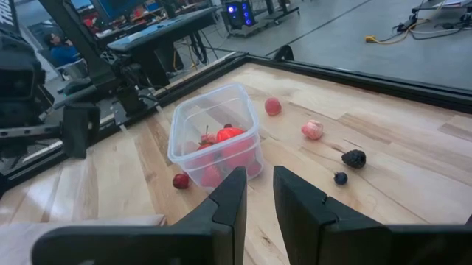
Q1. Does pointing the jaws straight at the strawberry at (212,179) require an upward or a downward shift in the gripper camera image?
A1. Down.

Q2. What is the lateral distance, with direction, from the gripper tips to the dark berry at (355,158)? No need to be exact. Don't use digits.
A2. Right one hundred thirty-three millimetres.

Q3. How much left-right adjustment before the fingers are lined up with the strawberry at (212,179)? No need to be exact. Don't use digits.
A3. Left forty-four millimetres.

